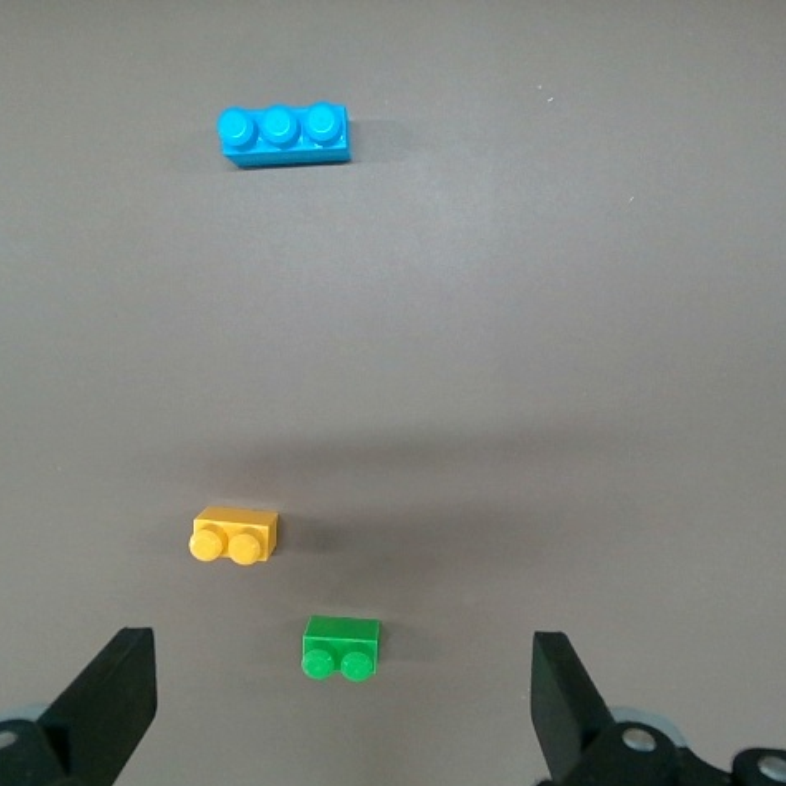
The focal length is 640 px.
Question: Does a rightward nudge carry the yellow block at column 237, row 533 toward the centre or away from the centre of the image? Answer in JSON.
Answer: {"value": "toward the centre"}

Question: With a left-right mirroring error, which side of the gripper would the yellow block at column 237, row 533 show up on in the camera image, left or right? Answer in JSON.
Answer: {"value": "right"}

